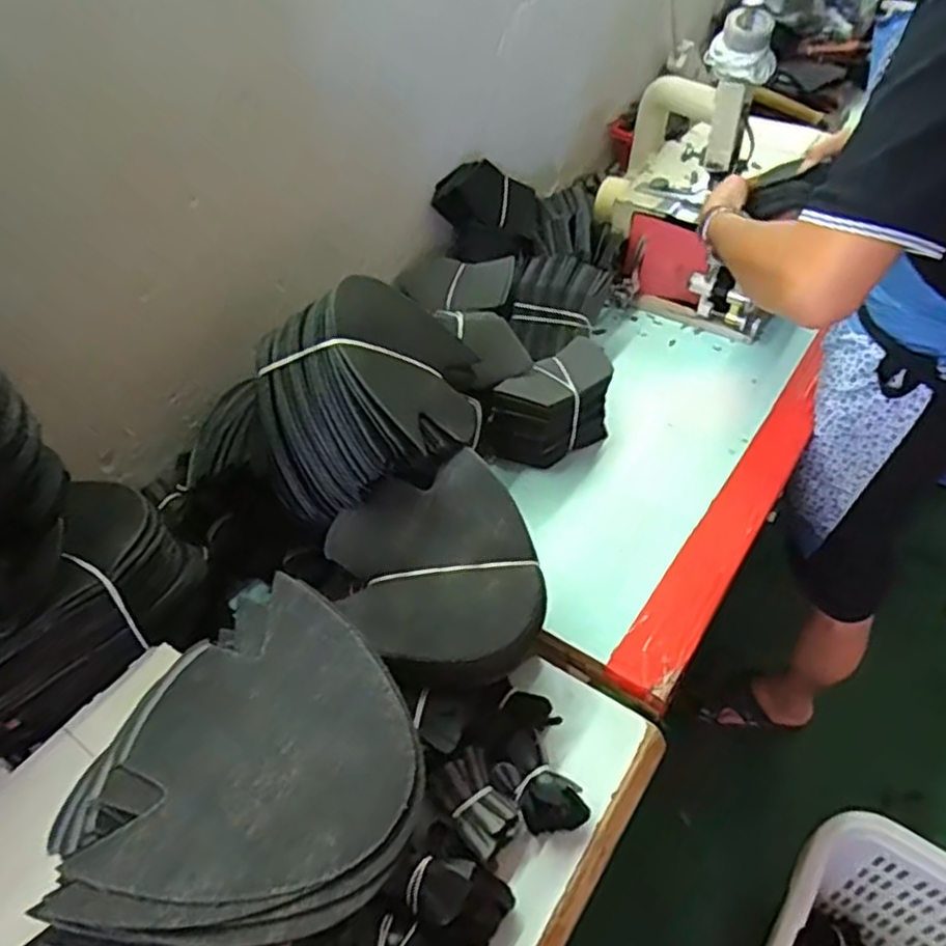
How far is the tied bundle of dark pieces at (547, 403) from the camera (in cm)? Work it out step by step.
Edges: (481, 449), (613, 373)
Physical span: about 17.7 cm
Span in the image = sqrt((613 - 481)^2 + (449 - 373)^2) = 152 px
Focal length: about 720 px
Distance from the camera = focal length * physical span / span in the image = 720 * 17.7 / 152 = 83.8 cm
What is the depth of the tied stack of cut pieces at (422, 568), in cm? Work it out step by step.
Edges: (393, 478), (476, 686)
Physical span: about 19.1 cm
Span in the image = sqrt((476 - 393)^2 + (686 - 478)^2) = 224 px
Distance from the camera = focal length * physical span / span in the image = 720 * 19.1 / 224 = 61.4 cm
